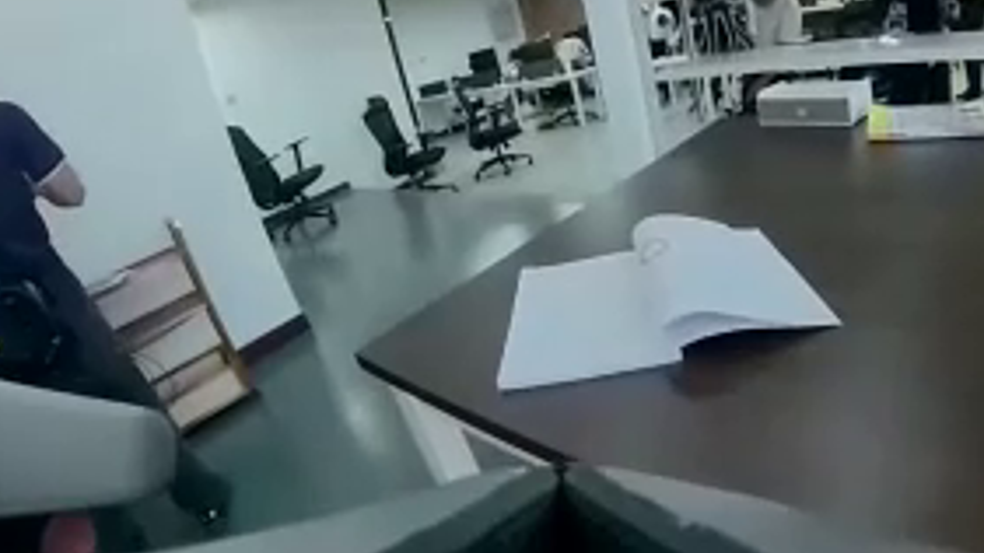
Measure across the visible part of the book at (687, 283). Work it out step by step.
Physical size ≈ 34.3 cm
Edge pixels: (509, 325), (786, 261)
Size in pixels = √((786 − 509)² + (325 − 261)²) = 284 px
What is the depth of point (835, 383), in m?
0.41
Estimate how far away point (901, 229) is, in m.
0.62
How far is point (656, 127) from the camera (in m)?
2.90
